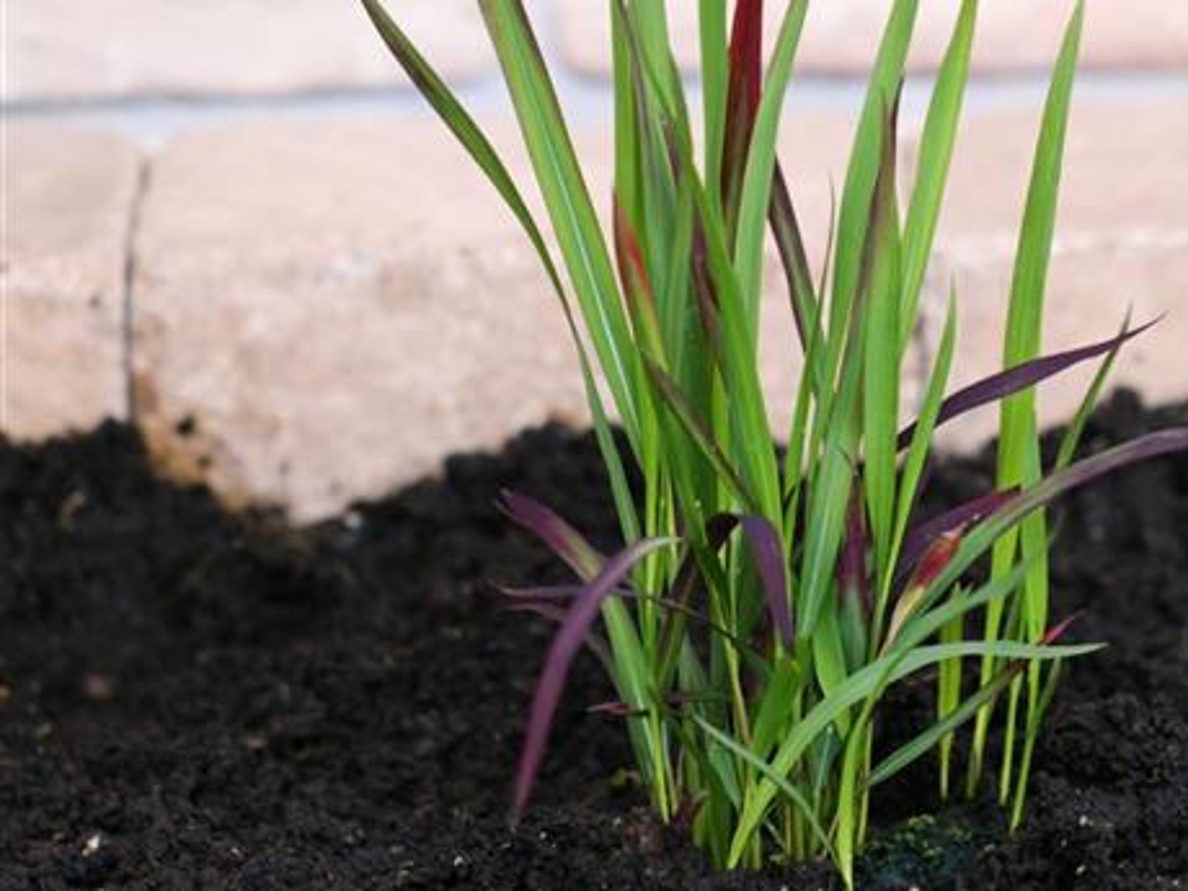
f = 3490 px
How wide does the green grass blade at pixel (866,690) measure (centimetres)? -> Just about 0.7 cm.
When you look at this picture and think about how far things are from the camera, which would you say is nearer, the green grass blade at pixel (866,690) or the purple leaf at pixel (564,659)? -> Closer: the purple leaf
